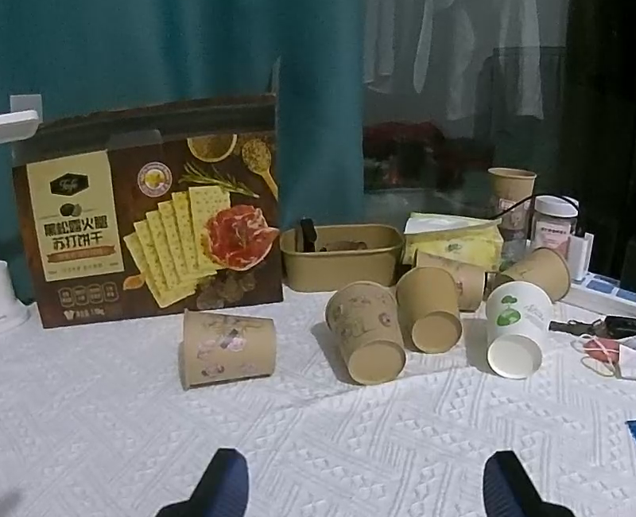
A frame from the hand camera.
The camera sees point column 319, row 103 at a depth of 630 mm.
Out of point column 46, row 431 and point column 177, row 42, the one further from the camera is point column 177, row 42.
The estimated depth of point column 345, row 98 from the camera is 627 mm.
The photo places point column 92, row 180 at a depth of 526 mm.
